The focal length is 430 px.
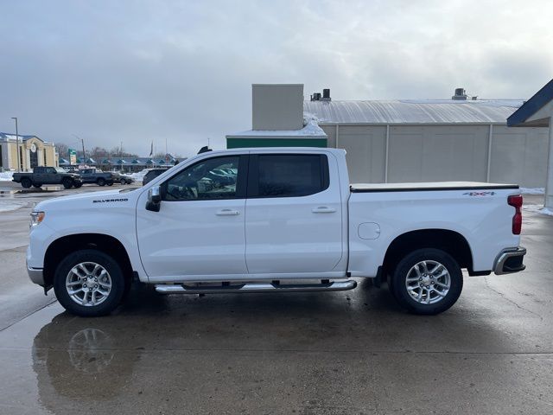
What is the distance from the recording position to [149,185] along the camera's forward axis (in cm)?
504

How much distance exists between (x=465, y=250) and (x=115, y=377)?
4.16 meters

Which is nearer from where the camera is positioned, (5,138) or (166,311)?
(166,311)

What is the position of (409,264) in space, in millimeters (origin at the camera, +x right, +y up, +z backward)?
(1571, -681, -5102)

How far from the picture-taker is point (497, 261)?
5.05 metres

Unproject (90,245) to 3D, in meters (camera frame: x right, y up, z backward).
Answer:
(-2.27, -0.47, -5.25)

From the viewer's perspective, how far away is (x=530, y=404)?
325cm

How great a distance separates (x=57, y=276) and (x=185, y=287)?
1.54 meters

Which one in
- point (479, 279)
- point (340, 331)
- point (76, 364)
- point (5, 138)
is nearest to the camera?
point (76, 364)

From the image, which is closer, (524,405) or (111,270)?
(524,405)

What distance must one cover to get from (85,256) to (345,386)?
10.9ft

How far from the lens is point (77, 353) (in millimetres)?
4238

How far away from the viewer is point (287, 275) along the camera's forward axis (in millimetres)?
5051

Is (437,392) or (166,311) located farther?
(166,311)

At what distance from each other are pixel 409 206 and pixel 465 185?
3.31 ft

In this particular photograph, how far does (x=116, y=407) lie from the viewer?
3.27 meters

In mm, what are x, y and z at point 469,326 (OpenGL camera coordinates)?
(2180, -1341, -4863)

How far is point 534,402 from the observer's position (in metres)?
3.27

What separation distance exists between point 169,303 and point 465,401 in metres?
3.81

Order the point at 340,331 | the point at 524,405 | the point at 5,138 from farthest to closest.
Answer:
the point at 5,138
the point at 340,331
the point at 524,405

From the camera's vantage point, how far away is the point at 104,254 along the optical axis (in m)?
5.10

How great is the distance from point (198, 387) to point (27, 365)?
1.72m

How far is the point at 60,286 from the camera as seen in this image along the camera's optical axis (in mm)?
5082
